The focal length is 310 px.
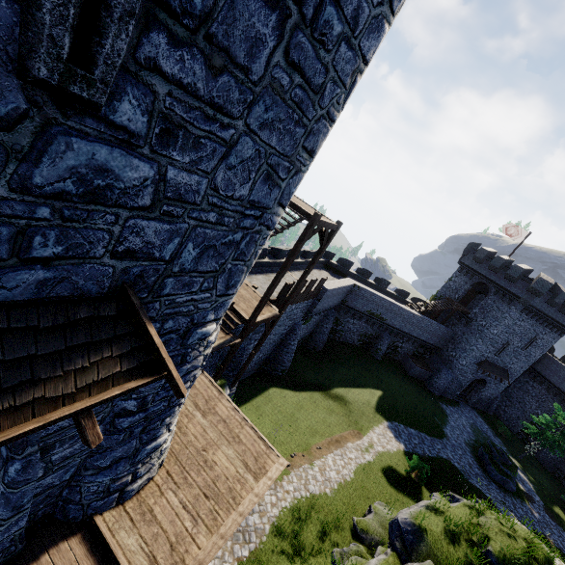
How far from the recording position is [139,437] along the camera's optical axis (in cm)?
650

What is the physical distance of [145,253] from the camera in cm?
361

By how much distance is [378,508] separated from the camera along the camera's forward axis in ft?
55.5

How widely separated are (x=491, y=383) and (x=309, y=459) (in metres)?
32.7

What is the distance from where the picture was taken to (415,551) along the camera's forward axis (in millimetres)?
11757

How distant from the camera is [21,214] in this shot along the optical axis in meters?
2.38

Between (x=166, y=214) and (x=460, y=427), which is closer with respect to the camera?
(x=166, y=214)

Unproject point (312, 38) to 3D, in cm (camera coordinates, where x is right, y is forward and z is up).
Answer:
(34, 355, 277)

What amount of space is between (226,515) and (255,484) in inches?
50.9

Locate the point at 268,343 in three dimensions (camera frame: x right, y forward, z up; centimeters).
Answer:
(-114, 2399, -480)

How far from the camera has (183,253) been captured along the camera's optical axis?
4.14m

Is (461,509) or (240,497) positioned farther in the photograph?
(461,509)

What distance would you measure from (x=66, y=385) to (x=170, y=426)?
479 centimetres

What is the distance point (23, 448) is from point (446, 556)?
1479 cm

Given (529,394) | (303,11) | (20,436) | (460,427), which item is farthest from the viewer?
(529,394)

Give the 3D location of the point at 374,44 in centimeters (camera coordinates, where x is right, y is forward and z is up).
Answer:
(131, 450, 339)

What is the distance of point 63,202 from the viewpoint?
2567 millimetres

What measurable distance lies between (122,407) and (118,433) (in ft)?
2.30

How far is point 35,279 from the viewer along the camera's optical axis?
9.13 feet

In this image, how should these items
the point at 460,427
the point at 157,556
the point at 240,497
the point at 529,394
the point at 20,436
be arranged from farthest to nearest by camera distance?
the point at 529,394 > the point at 460,427 > the point at 240,497 > the point at 157,556 > the point at 20,436

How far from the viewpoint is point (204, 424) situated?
9405mm

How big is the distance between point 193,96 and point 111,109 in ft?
2.57

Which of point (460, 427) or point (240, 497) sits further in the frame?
point (460, 427)
